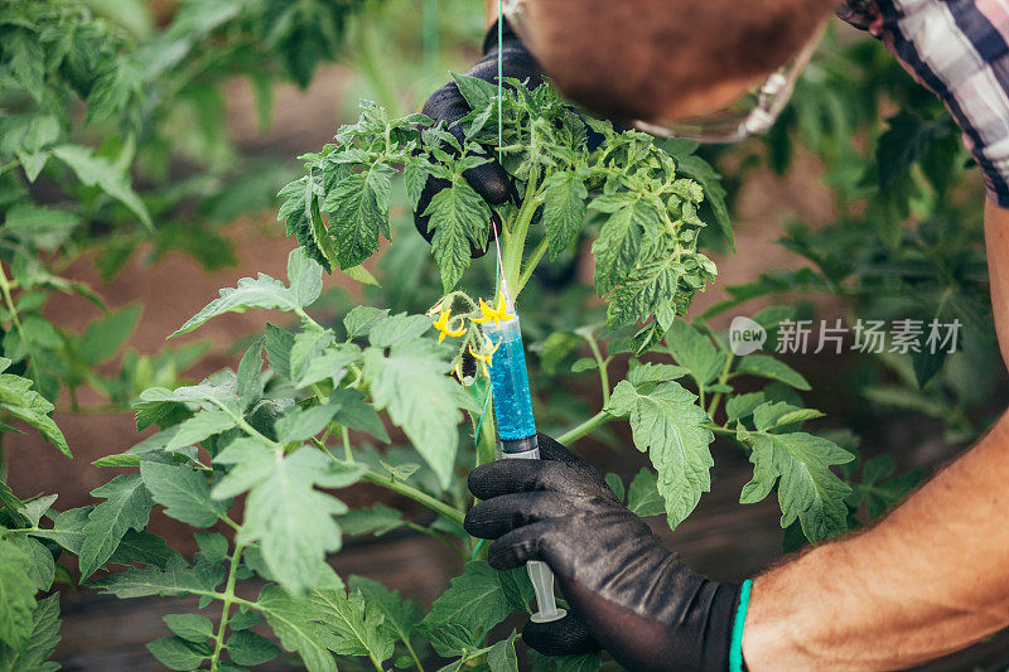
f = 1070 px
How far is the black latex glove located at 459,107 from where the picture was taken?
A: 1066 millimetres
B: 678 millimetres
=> B: 678 millimetres
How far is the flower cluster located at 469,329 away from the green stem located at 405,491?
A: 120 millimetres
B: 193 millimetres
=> A: 120 millimetres
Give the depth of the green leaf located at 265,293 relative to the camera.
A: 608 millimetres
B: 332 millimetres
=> A: 608 millimetres
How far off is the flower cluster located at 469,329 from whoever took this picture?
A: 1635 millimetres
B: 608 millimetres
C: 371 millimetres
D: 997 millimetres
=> B: 608 millimetres
